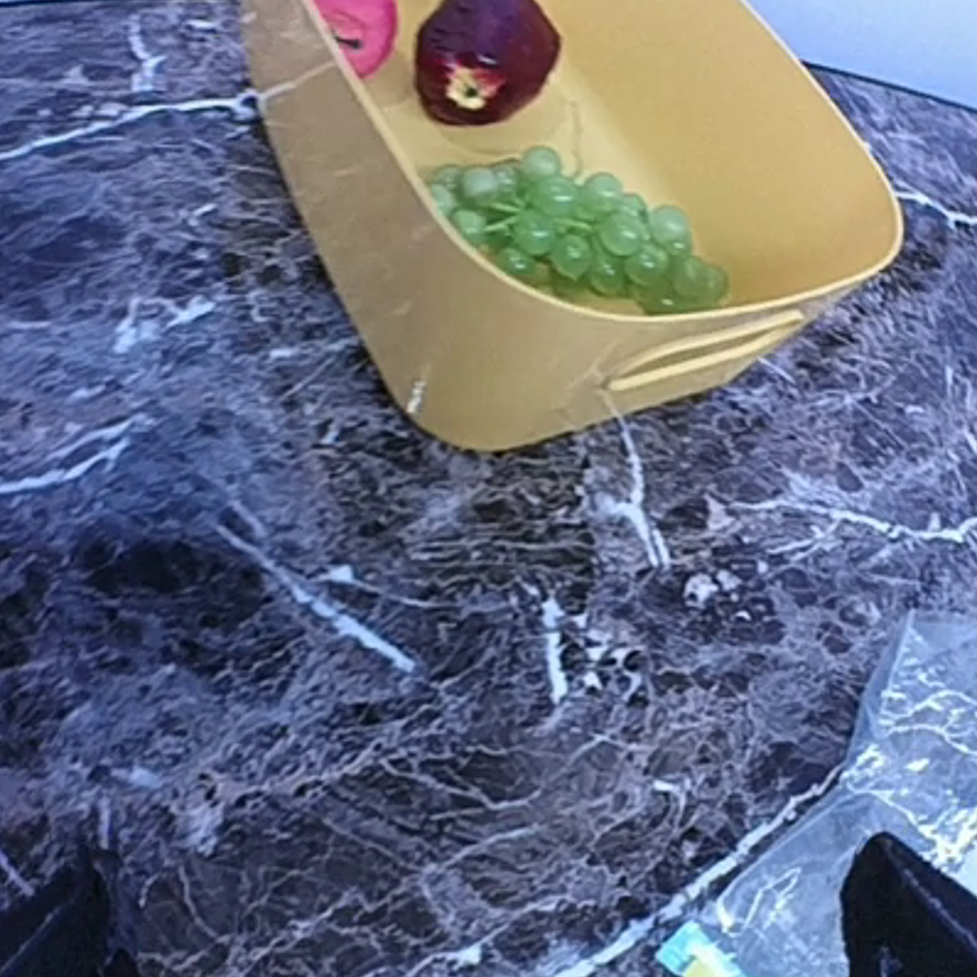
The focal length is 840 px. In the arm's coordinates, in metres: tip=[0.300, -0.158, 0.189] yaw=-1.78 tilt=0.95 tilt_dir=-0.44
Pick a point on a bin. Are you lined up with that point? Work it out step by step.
Bin: pixel (673, 94)
Going straight down, the gripper lands at: (322, 883)
Gap right in the image: about 0.140 m
Gap up in the image: about 0.349 m
Image right, in the arm's axes = (cos(yaw), sin(yaw)) = (cos(-1.78), sin(-1.78)) = (-0.208, -0.978)
Image up, in the arm's axes = (-sin(yaw), cos(yaw)) = (0.978, -0.208)
Move = gap right * image right + gap up * image up = 0.140 * (-0.208, -0.978) + 0.349 * (0.978, -0.208) = (0.312, -0.210) m
Target = tip + move = (0.300, -0.158) + (0.312, -0.210) = (0.612, -0.368) m
Length of the move = sqrt(0.312^2 + (-0.210)^2) = 0.376 m
Lined up (within 0.02 m)? 0.376 >= 0.02, so no
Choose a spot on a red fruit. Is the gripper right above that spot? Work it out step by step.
Red fruit: pixel (487, 52)
Going straight down, the gripper lands at: (322, 883)
Gap right in the image: about 0.040 m
Gap up in the image: about 0.335 m
Image right, in the arm's axes = (cos(yaw), sin(yaw)) = (cos(-1.78), sin(-1.78)) = (-0.208, -0.978)
Image up, in the arm's axes = (-sin(yaw), cos(yaw)) = (0.978, -0.208)
Move = gap right * image right + gap up * image up = 0.040 * (-0.208, -0.978) + 0.335 * (0.978, -0.208) = (0.319, -0.109) m
Target = tip + move = (0.300, -0.158) + (0.319, -0.109) = (0.619, -0.267) m
Length of the move = sqrt(0.319^2 + (-0.109)^2) = 0.337 m
Lined up (within 0.02 m)? 0.337 >= 0.02, so no
